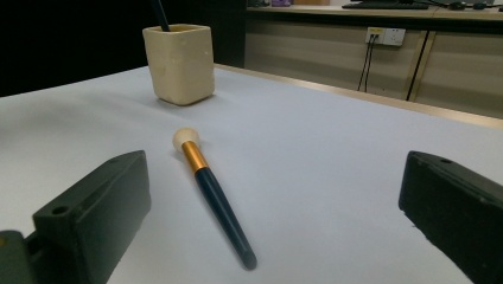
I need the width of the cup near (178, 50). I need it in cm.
9.4 cm
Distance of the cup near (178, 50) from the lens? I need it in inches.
13.9 in
